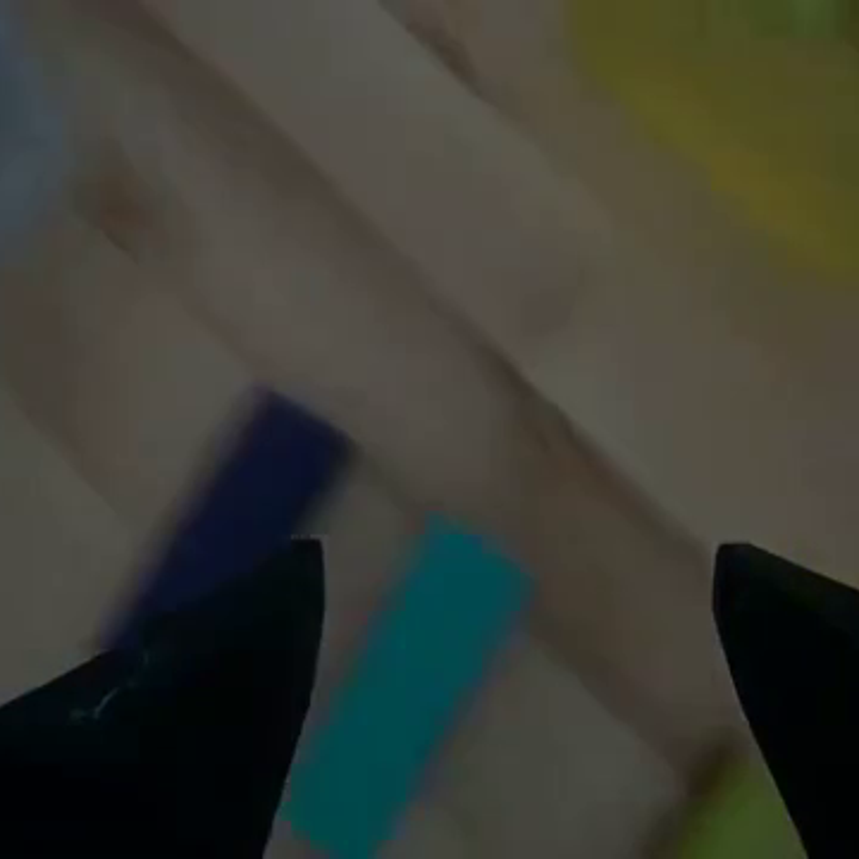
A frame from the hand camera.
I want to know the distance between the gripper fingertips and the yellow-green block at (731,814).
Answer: 0.119 m
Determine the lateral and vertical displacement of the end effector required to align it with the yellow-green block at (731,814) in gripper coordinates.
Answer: right 0.056 m, then down 0.095 m
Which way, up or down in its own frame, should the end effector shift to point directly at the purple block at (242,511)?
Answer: down
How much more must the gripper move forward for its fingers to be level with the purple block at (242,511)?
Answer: 0.078 m
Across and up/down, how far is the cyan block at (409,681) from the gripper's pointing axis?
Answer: left 0.020 m, then down 0.063 m
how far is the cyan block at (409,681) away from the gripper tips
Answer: 0.085 m
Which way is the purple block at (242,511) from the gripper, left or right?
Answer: left
